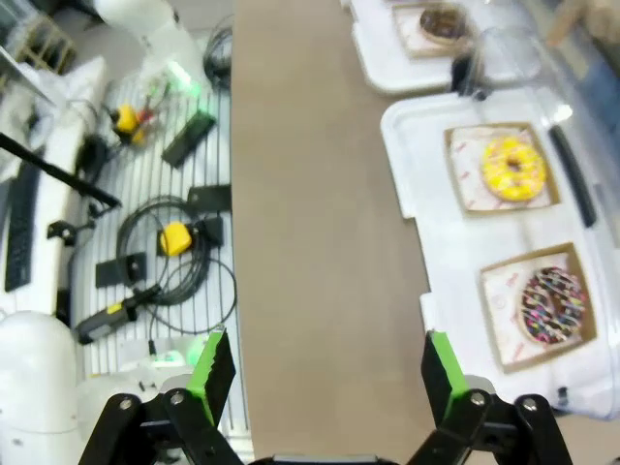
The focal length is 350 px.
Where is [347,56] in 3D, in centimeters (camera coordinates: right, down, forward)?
(6.5, -32.9, 56.5)

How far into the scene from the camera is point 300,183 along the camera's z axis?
50.6cm

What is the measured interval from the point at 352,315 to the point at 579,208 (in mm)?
295

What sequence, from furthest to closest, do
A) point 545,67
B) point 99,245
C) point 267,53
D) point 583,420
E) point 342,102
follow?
point 99,245 > point 267,53 > point 342,102 > point 583,420 > point 545,67

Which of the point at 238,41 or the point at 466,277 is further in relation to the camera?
the point at 238,41

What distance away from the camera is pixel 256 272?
0.481 meters

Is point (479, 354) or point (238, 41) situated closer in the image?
point (479, 354)

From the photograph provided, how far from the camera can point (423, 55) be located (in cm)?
50.9

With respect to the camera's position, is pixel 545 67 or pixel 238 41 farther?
pixel 238 41

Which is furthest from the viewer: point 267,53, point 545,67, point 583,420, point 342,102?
point 267,53

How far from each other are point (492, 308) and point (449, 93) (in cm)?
32.7

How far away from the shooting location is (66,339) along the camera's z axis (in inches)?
12.04

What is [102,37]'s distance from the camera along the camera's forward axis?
2456 mm

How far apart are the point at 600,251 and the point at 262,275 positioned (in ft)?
1.595

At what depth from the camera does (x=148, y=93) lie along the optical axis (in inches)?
30.95

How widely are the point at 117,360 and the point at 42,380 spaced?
0.423m

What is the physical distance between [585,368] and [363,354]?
0.991ft

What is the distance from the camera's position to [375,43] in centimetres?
55.2

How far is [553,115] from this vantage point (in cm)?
25.6

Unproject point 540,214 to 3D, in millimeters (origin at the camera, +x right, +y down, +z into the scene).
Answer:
(315, -37, 410)

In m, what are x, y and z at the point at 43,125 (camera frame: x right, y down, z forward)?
(-0.872, -0.376, 0.856)

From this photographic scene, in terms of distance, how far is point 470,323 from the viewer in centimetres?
39.6

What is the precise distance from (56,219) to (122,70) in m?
2.040
